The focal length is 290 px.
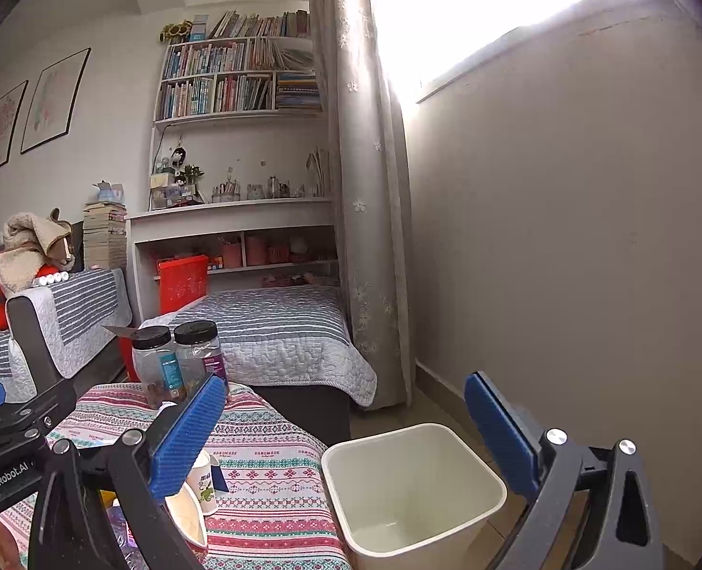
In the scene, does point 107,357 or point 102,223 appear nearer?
point 107,357

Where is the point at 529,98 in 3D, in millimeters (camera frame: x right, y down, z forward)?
(411, -432, 483)

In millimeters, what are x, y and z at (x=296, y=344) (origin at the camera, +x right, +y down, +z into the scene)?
(-121, 133, 641)

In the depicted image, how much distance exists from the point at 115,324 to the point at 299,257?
0.995 metres

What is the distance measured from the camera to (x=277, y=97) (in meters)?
1.285

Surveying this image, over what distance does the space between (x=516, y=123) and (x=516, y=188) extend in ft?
0.533

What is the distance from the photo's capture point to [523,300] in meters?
0.608

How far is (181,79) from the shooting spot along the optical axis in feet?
3.657

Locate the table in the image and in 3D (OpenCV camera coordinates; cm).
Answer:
(271, 500), at (-10.4, 28.5, 30.2)

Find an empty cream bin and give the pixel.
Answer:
(414, 500)

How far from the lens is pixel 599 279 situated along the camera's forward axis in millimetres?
411

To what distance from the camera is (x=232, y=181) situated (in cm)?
143.8

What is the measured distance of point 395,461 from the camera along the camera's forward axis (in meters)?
0.449

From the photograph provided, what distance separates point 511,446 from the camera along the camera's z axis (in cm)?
6.9

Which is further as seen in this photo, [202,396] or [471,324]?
[471,324]

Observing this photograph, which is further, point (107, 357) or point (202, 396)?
point (107, 357)

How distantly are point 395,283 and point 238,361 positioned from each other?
1.574 feet

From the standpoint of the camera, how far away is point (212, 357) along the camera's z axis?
51.4 centimetres

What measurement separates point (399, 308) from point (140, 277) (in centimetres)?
108.0
